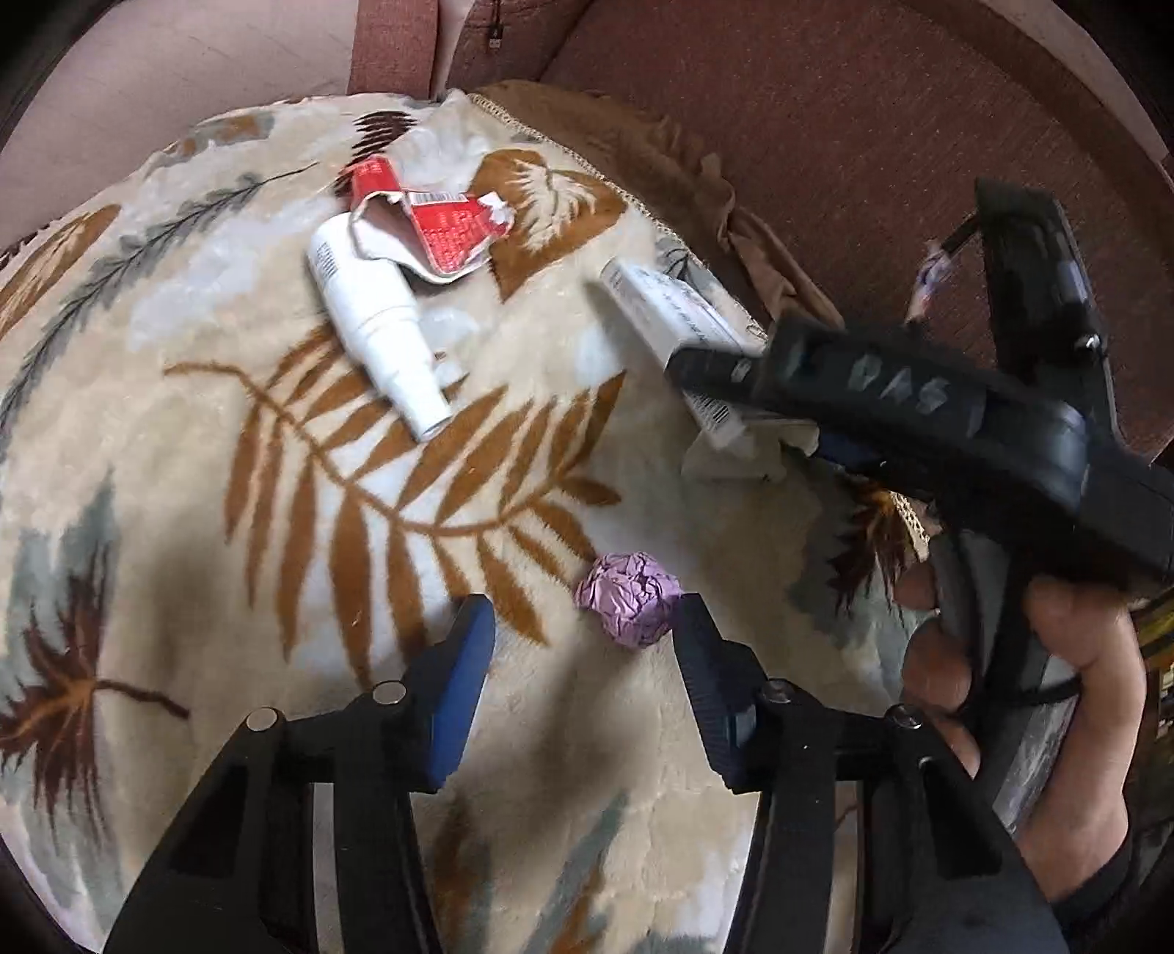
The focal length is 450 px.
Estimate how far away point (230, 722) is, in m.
0.080
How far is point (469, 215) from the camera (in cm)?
17.5
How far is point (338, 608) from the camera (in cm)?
10.7
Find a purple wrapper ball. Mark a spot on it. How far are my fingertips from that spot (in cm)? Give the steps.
Where the fingertips would meet: pixel (583, 606), depth ≈ 13.1 cm
Purple wrapper ball: pixel (629, 591), depth ≈ 12.2 cm
Ahead = object depth - fingertip depth = 12.2 - 13.1 = -0.9 cm
Right of the fingertips ≈ 1.3 cm
Down from the fingertips ≈ -0.7 cm
Distance = √(ahead² + right² + down²) = √((-0.9)² + 1.3² + (-0.7)²) = 1.7 cm
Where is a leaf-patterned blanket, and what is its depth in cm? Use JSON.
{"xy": [226, 531], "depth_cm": 10.2}
